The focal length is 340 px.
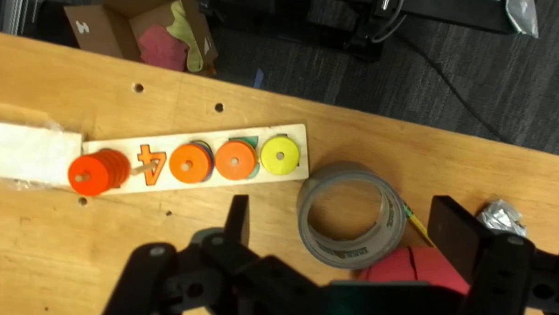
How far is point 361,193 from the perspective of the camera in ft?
1.105

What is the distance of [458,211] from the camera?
13.9 centimetres

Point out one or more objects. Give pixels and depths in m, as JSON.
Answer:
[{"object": "ball", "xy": [415, 262], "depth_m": 0.291}]

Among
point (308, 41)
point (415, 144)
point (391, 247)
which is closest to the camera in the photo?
point (391, 247)

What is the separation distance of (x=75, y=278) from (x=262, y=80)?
96.1 centimetres

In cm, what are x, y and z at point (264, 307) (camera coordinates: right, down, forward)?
(-0.4, 4.0, 8.9)

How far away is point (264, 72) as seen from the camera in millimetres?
1212

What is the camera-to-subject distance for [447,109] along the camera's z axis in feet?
4.004

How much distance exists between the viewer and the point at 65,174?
0.327 metres

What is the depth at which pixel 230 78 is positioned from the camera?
1.222 m

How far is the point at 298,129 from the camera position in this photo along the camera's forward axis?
316 millimetres

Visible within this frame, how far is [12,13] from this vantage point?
112.7cm

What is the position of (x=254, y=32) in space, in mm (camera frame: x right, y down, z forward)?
(-86, -427, 1161)

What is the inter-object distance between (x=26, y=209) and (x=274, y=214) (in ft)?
0.853

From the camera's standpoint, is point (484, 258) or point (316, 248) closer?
point (484, 258)

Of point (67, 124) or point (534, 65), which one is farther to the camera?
point (534, 65)

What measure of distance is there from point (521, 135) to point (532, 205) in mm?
1107

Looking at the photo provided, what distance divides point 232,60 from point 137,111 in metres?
0.929
